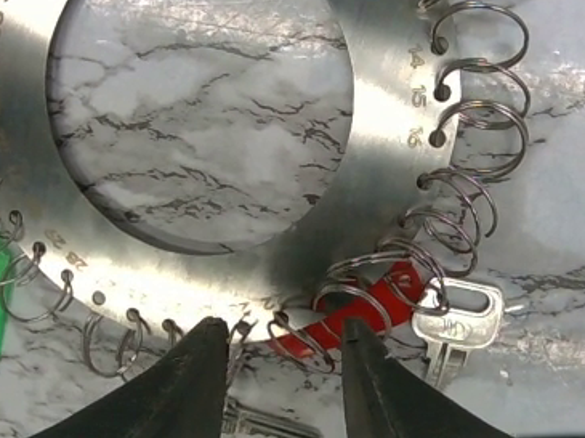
1. Which direction, right or left from the camera's perspective, does the plain silver key at pixel (459, 318) travel if someone pushes it directly toward the dark key blade?
left
2. If the camera had to dodge the plain silver key at pixel (459, 318), which way should it dodge, left or right?
left
3. Does a band rising from the image's bottom edge touch the plain silver key at pixel (459, 318) before it touches the dark key blade?
no
4. Suppose the image is mirrored top-to-bottom; is the red-headed key at pixel (351, 300) then positioned lower in it than the dark key blade?
yes
